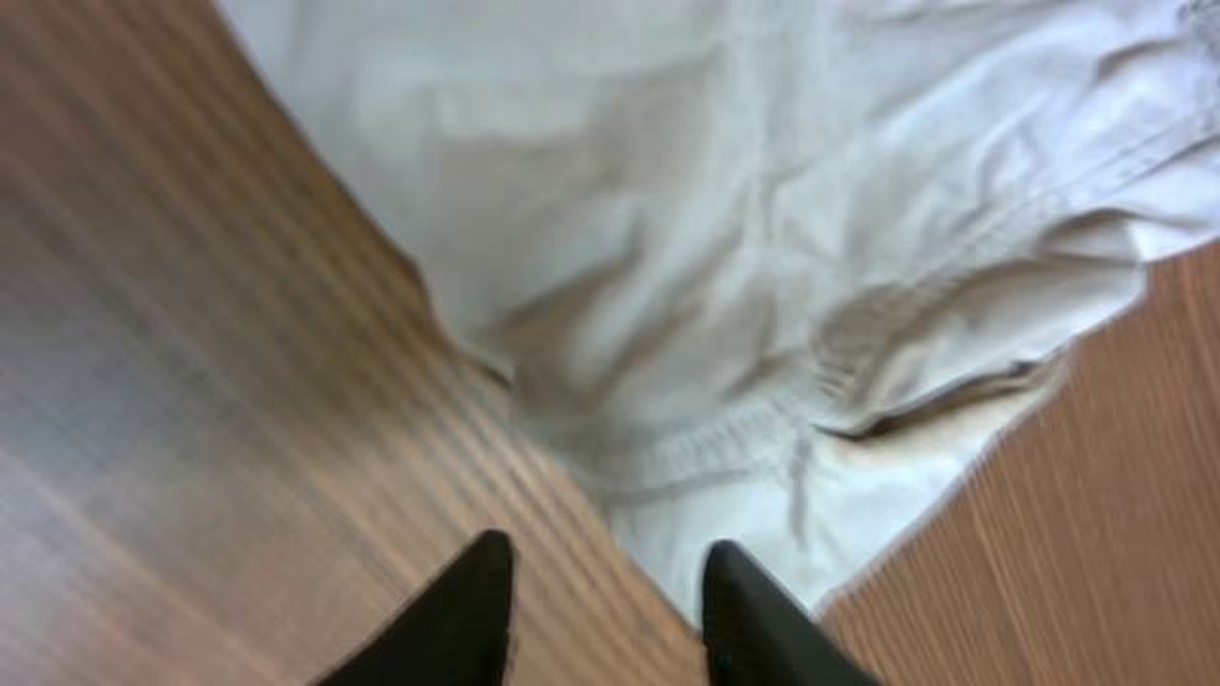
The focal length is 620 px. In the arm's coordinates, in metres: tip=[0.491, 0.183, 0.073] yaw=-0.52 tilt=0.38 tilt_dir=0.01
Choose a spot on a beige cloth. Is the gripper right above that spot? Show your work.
Beige cloth: at (849, 279)
Going straight down, the gripper lands at: (510, 392)
Offset right in the picture ~ 0.091 m
Offset up in the picture ~ 0.030 m
Picture right, in the arm's axes = (cos(yaw), sin(yaw)) = (cos(-0.52), sin(-0.52)) = (0.868, -0.497)
Picture up, in the arm's axes = (-sin(yaw), cos(yaw)) = (0.497, 0.868)
Move = offset right * picture right + offset up * picture up = 0.091 * (0.868, -0.497) + 0.030 * (0.497, 0.868) = (0.094, -0.019) m
Target = tip + move = (0.491, 0.183) + (0.094, -0.019) = (0.585, 0.164) m
Length of the move = sqrt(0.094**2 + (-0.019)**2) = 0.096 m
Lined up (within 0.02 m)? 0.096 >= 0.02, so no
